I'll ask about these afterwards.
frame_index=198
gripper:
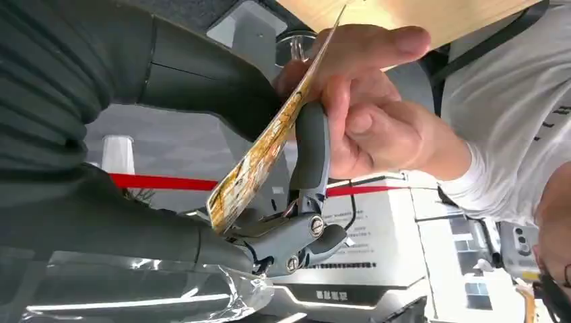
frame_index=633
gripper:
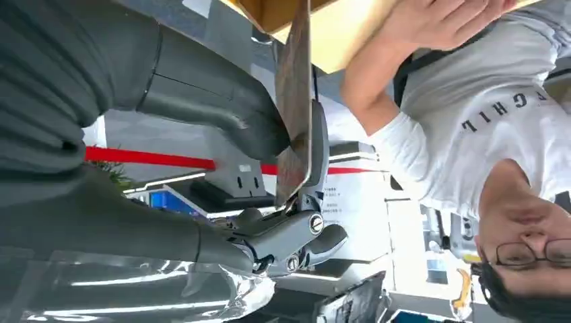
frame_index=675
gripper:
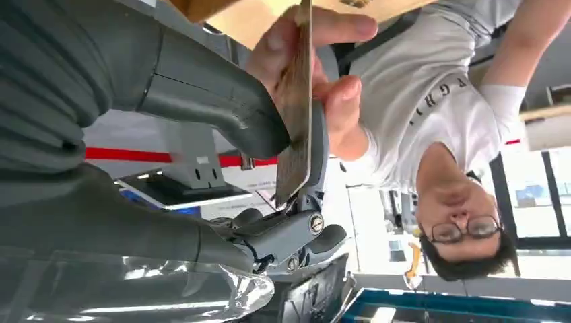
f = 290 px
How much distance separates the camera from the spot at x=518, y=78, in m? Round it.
approximately 0.7m
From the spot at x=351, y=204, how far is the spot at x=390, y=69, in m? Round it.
approximately 5.2m
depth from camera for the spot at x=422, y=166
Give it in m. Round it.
approximately 0.8m
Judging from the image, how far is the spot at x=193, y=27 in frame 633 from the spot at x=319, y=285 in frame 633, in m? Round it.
approximately 4.5m
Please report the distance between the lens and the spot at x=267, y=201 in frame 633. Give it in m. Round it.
approximately 1.3m
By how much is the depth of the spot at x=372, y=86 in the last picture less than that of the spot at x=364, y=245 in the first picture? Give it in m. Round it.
4.2m
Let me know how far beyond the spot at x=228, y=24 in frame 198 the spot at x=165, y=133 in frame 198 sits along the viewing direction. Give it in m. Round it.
approximately 1.3m
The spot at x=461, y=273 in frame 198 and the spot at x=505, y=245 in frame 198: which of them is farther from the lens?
the spot at x=461, y=273 in frame 198
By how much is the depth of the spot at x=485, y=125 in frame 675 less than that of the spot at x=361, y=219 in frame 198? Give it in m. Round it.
4.4m
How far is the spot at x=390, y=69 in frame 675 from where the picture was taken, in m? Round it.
approximately 0.8m
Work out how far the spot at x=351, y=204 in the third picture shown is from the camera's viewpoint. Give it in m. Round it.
approximately 5.8m
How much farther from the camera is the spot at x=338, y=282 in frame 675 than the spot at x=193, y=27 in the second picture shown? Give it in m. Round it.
1.6m
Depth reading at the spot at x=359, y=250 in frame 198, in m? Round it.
approximately 5.1m
